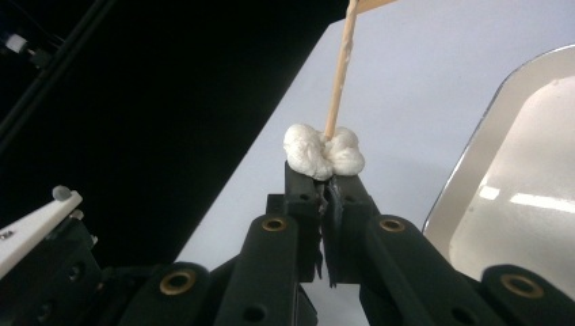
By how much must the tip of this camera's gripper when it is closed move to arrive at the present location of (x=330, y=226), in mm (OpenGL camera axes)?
(5, -13, 21)

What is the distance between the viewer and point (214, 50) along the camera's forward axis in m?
0.93

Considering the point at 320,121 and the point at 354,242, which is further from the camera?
the point at 320,121

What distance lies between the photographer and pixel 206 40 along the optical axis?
3.008 feet

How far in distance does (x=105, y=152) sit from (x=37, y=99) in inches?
8.26

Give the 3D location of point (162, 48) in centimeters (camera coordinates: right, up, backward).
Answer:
(-37.3, 34.2, -87.6)

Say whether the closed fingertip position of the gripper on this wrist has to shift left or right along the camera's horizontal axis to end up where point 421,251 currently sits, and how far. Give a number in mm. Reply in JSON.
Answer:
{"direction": "right", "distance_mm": 19}

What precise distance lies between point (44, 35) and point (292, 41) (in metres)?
0.71

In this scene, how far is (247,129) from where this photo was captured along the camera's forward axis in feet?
3.34

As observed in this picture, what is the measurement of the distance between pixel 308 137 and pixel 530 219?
128 millimetres

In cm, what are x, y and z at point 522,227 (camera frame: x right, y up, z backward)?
(11.9, -3.3, -14.7)

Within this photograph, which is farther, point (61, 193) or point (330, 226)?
point (61, 193)

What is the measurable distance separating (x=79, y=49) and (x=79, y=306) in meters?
0.91

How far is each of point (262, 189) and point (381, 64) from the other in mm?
194

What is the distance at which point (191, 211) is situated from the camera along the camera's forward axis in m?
1.00

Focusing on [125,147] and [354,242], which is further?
[125,147]

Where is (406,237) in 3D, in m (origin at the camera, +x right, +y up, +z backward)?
(0.027, -0.017, -0.067)

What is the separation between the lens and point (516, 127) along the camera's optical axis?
6.89 inches

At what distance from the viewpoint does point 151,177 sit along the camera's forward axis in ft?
3.07

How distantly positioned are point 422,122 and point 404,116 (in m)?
0.02

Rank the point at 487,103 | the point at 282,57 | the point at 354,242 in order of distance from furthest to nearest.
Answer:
the point at 282,57 → the point at 487,103 → the point at 354,242

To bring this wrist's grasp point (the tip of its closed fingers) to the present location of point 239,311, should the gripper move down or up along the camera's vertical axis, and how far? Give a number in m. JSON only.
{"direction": "down", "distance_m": 0.018}

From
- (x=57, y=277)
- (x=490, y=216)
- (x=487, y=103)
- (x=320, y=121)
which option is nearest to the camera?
(x=57, y=277)

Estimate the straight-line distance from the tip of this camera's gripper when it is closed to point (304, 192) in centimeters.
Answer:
2.7

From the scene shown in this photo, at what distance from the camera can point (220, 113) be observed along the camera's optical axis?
3.193 ft

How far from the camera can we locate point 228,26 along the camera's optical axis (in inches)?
36.70

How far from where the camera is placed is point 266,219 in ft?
0.24
